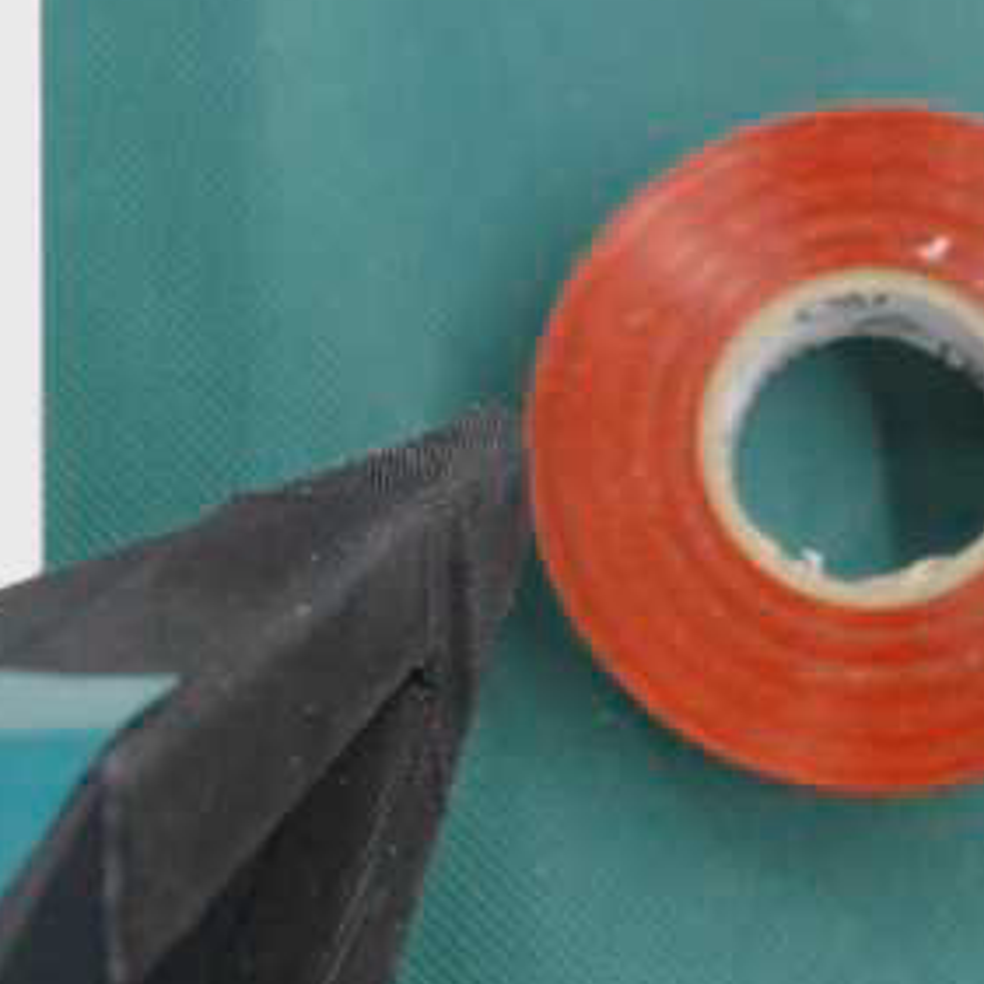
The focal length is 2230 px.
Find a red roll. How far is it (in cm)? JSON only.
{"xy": [922, 225], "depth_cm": 23.9}
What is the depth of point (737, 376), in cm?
23.9
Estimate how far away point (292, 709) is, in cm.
12.3
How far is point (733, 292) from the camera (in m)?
0.24
